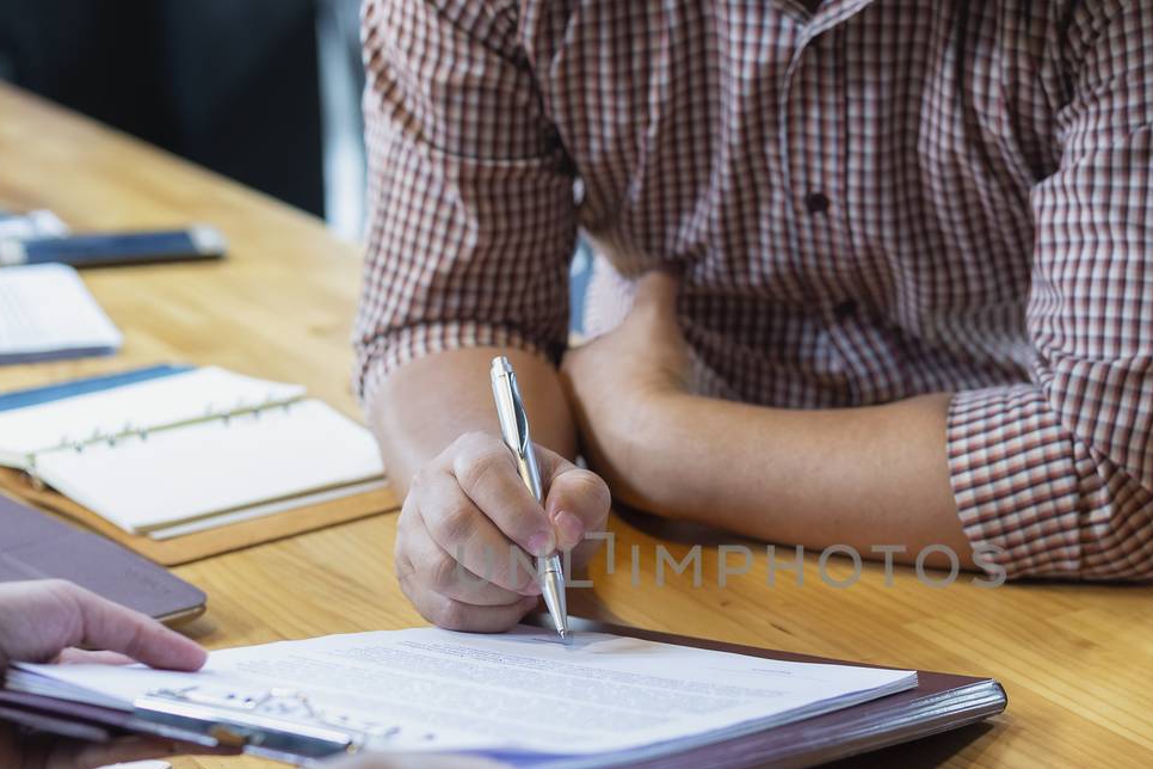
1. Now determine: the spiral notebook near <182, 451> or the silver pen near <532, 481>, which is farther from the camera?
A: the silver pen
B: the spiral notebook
B
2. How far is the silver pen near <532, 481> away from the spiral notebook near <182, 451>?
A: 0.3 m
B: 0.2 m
A
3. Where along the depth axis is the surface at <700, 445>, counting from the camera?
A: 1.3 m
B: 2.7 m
A
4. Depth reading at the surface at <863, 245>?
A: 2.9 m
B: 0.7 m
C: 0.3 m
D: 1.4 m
D
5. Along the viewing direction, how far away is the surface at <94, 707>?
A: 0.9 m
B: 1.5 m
A
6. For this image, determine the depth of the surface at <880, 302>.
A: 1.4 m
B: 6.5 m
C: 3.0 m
A
